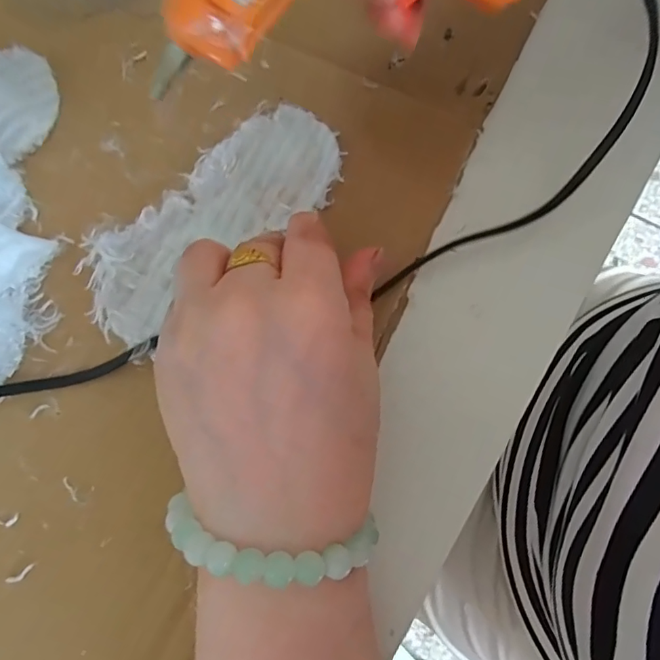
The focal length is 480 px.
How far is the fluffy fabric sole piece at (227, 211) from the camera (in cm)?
23.1
